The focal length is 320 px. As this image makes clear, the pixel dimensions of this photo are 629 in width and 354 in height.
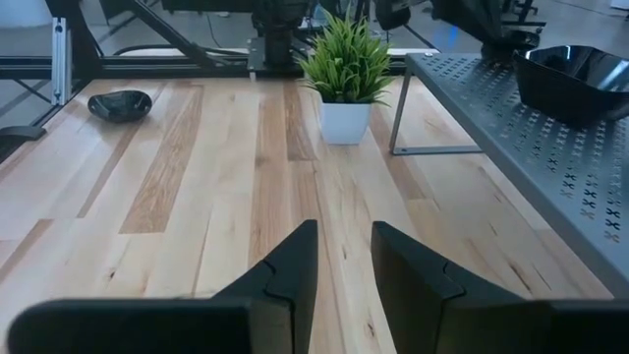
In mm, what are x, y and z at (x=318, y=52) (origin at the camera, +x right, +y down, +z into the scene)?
(7, -160, 402)

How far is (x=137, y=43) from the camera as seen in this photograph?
706 mm

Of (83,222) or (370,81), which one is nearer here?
(83,222)

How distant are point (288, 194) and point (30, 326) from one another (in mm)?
344

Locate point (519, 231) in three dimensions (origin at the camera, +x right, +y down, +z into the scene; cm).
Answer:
(22.3, 5.7, 34.2)

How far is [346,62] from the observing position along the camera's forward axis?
0.390 meters

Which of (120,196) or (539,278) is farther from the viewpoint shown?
(120,196)

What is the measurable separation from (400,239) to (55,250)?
0.354 meters

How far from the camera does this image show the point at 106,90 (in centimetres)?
59.7

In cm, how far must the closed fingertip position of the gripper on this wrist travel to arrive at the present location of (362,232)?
23.4

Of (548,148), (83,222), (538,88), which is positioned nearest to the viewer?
(548,148)

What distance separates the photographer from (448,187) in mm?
398

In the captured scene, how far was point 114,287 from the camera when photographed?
277 millimetres

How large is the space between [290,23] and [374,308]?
53.4 centimetres

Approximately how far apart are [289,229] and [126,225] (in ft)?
0.565

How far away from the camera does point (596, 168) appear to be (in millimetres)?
204

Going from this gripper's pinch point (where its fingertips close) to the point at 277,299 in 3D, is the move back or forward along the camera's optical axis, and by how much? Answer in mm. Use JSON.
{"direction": "back", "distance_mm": 52}

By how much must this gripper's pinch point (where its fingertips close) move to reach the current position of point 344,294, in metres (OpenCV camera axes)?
(0.016, 0.082, 0.170)

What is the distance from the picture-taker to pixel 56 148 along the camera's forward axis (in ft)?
1.448

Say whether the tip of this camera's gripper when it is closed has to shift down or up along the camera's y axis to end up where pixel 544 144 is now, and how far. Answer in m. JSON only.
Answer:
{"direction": "up", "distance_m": 0.044}

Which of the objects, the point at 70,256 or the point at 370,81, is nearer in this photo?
the point at 70,256

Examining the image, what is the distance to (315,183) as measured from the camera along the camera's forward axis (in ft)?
1.307

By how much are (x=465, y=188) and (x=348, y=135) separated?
16.9 cm

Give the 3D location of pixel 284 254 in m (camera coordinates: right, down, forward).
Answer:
(-0.007, 0.019, 0.079)

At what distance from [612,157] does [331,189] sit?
0.254 m

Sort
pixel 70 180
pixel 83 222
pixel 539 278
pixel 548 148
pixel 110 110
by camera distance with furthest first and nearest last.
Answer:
pixel 110 110 → pixel 70 180 → pixel 83 222 → pixel 539 278 → pixel 548 148

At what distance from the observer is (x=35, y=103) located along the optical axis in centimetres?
53.7
